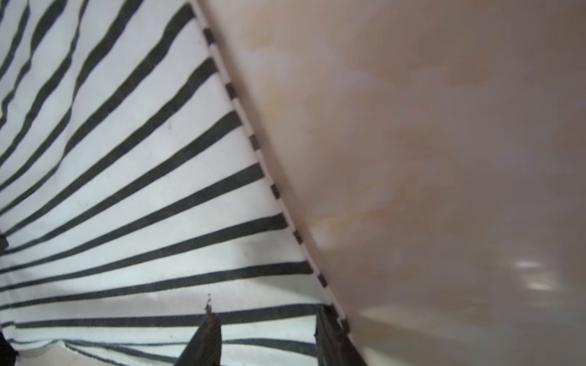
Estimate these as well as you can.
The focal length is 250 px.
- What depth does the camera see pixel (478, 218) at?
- 7.2 centimetres
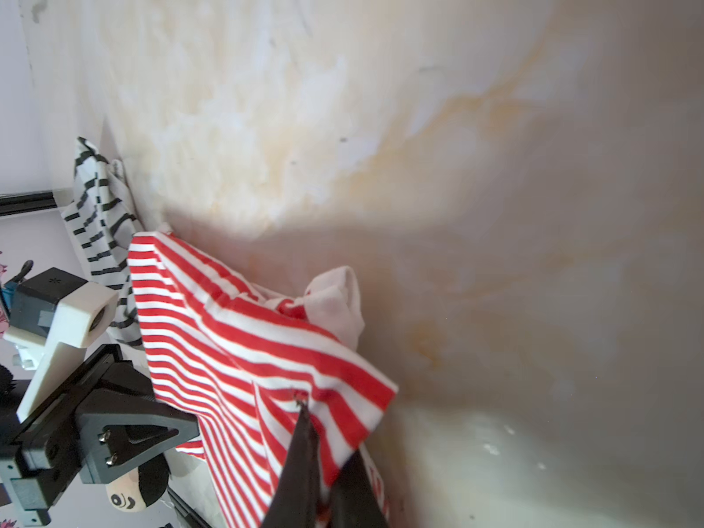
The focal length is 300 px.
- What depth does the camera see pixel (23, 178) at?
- 60.8 centimetres
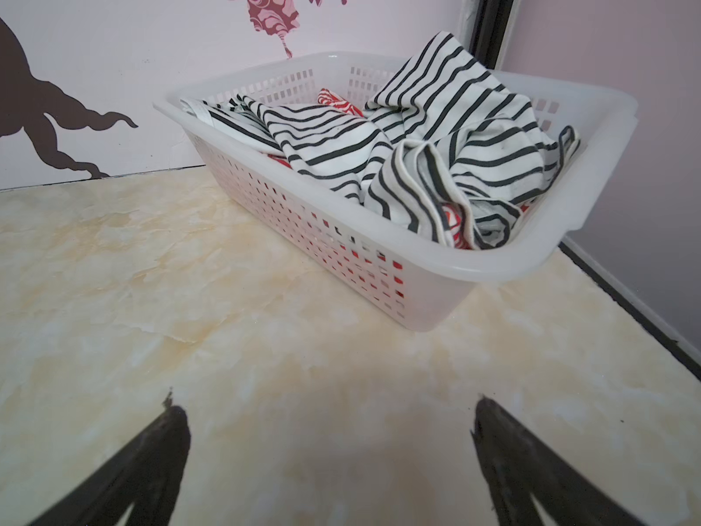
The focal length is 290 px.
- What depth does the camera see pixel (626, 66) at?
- 27.8 centimetres
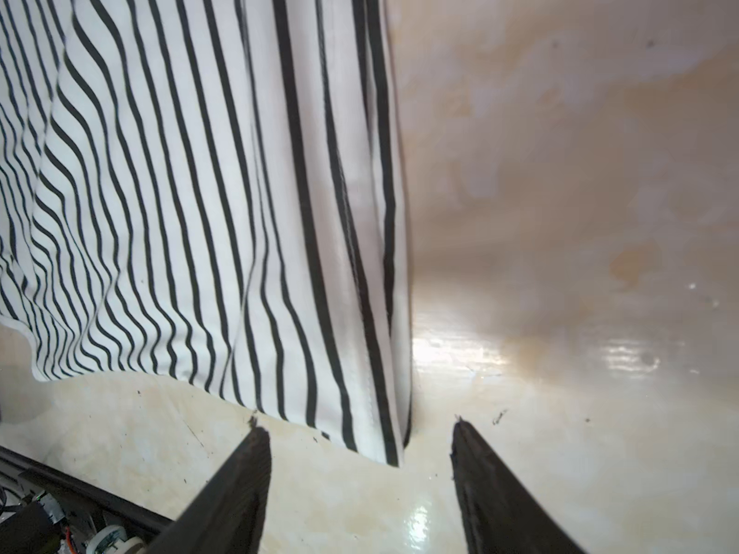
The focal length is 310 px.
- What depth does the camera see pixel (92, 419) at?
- 30.2 centimetres
